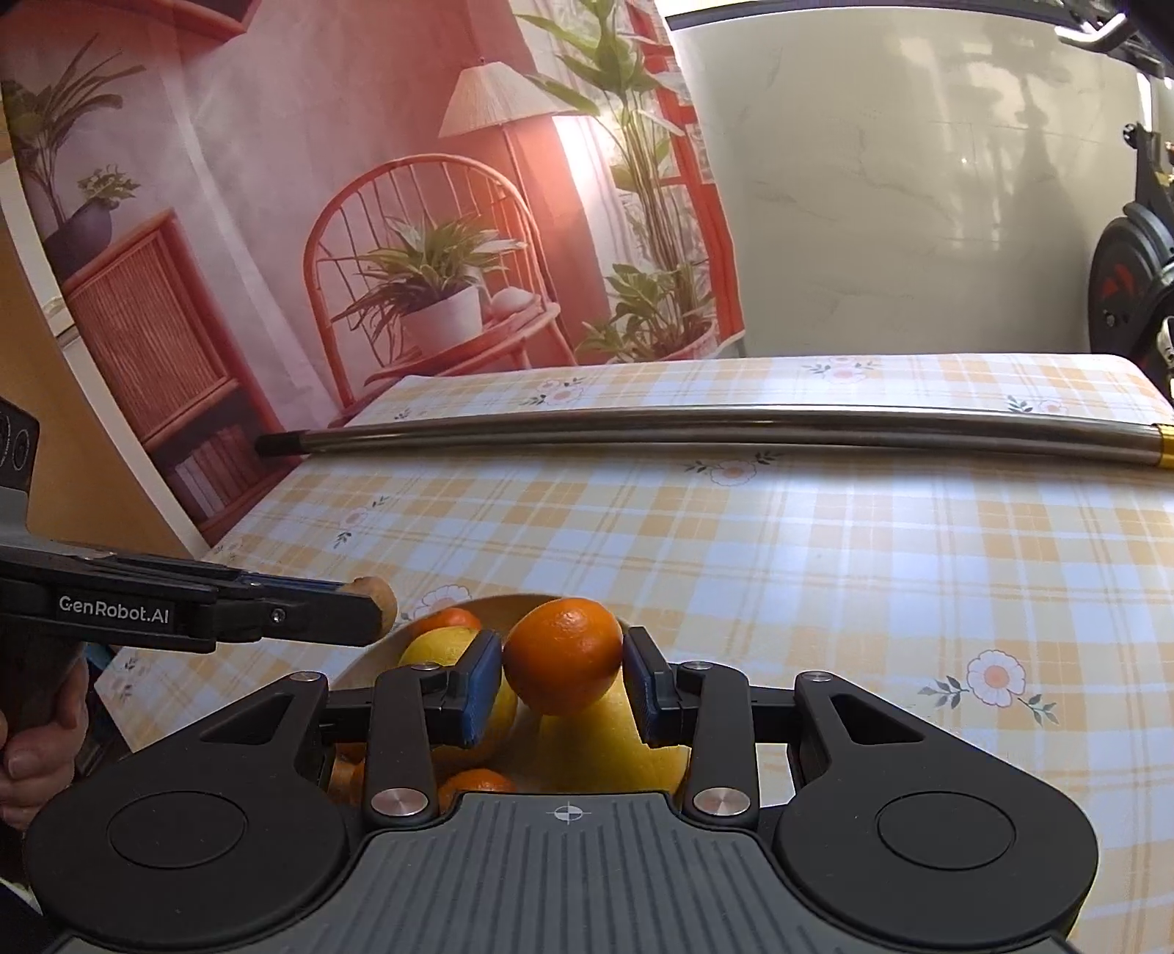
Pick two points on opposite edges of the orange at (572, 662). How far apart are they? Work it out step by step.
True span ≈ 3.1 cm
Edge pixels: (526, 616), (603, 693)
Apparent span = √((603 − 526)² + (693 − 616)²) = 109 px
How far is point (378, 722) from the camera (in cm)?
7.4
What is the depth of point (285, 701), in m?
0.079
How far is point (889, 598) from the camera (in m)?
0.235
